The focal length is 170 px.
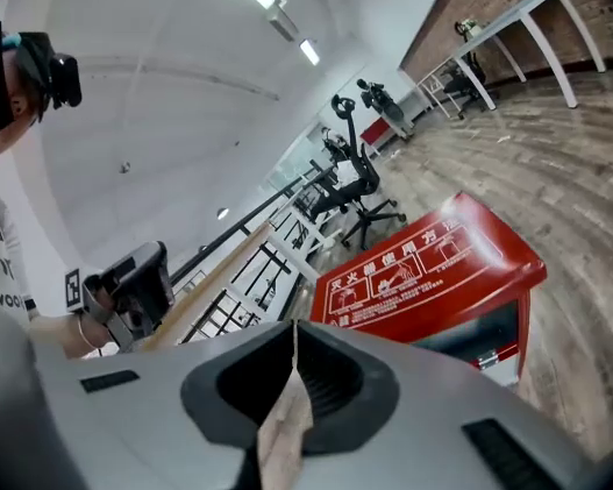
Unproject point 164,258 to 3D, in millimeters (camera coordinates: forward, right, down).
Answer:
(217, -210, 23)

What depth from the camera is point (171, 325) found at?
406 mm

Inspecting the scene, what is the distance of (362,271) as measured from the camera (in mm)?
331

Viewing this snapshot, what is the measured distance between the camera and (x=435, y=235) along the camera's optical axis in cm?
25.1

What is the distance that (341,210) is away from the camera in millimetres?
1588

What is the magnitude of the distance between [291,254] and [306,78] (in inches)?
223.70

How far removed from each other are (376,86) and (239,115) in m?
3.41

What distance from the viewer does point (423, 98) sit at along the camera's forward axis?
10.759 feet

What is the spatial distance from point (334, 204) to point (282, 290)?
112.8 cm

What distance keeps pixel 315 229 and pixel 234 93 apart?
3686mm

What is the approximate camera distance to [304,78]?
392.7 centimetres

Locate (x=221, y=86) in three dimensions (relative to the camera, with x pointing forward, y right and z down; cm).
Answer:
(253.9, -167.8, -317.4)

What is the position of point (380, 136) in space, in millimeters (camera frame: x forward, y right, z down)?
(3886, 1937, -2738)

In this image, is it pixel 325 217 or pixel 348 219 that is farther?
pixel 325 217

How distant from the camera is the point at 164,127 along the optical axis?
2300mm

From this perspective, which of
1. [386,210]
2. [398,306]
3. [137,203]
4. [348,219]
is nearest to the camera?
[398,306]

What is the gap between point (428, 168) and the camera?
1.60 metres

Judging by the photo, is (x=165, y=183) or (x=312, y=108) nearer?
(x=165, y=183)

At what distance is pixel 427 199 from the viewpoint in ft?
4.16

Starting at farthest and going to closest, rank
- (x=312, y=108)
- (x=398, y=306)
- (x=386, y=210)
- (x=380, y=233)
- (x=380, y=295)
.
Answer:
1. (x=312, y=108)
2. (x=386, y=210)
3. (x=380, y=233)
4. (x=380, y=295)
5. (x=398, y=306)

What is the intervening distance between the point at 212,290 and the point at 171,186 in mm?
4969

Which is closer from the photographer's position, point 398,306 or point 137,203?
point 398,306

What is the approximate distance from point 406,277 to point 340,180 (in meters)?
1.23
